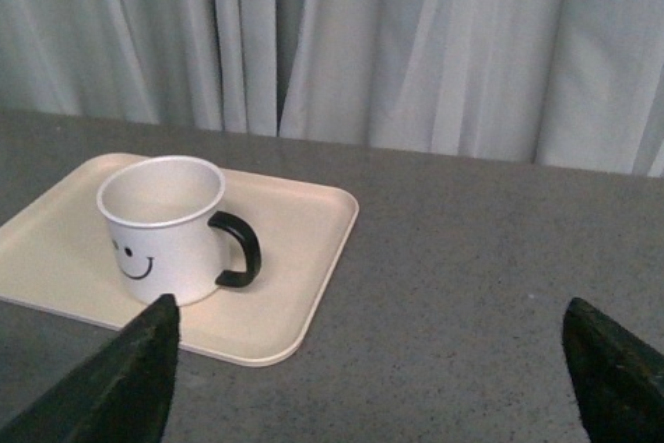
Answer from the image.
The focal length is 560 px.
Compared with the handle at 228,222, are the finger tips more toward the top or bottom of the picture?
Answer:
The finger tips are nearer the bottom of the picture than the handle at 228,222.
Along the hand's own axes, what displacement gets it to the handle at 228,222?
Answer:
The gripper should go 7.8 centimeters to the left, 15.1 centimeters down and 25.6 centimeters forward.
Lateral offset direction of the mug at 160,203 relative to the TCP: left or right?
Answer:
Left.
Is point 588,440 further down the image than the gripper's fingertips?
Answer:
Yes.
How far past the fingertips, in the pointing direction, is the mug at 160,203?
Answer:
31.4 centimeters more.
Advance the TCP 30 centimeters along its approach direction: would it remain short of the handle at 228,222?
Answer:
no
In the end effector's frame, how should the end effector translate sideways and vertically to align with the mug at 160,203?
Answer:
The in-plane displacement from the gripper axis to the mug at 160,203 amounts to 14.6 centimeters to the left and 17.0 centimeters down.
